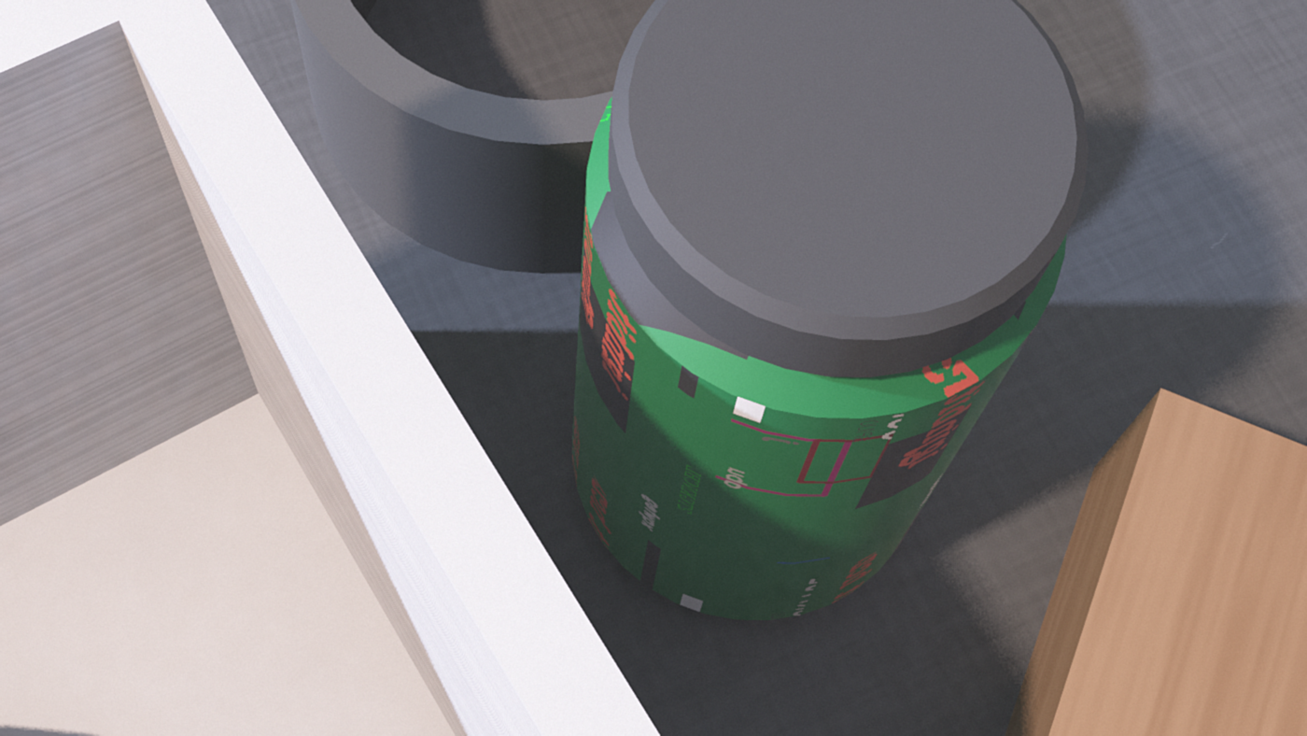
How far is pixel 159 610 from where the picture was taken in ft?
0.984

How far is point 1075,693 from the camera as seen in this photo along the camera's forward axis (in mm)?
269

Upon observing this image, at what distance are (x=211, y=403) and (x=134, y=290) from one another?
4.9 cm

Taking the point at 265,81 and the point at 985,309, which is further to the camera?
the point at 265,81

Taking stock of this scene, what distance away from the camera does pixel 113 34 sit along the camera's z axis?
0.696 feet

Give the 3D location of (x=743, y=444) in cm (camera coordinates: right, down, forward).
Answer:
(1.2, 1.0, 23.0)

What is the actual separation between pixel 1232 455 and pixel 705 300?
12.3 centimetres

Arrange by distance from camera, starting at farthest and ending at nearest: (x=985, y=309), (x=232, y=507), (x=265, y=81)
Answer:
1. (x=265, y=81)
2. (x=232, y=507)
3. (x=985, y=309)

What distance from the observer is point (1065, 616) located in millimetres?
292

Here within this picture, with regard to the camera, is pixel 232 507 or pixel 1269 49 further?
pixel 1269 49

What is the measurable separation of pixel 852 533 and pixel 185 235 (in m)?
0.111

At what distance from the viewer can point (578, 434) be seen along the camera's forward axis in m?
0.291

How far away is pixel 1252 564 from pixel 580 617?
0.465ft

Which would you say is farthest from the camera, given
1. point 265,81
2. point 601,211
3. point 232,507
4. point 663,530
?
point 265,81

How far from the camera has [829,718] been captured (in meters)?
0.303

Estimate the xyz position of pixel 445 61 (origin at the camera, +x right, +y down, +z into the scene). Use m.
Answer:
(-0.043, -0.063, 0.353)

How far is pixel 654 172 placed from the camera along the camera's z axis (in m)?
0.207

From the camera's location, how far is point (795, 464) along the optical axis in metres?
0.232

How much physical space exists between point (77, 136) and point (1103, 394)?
0.197 m

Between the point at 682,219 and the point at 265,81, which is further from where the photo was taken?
the point at 265,81

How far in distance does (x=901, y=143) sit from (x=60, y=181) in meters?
0.112

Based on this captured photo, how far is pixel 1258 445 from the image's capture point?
0.944 feet

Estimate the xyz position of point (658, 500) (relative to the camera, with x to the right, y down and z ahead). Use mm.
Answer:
(1, 20, 264)
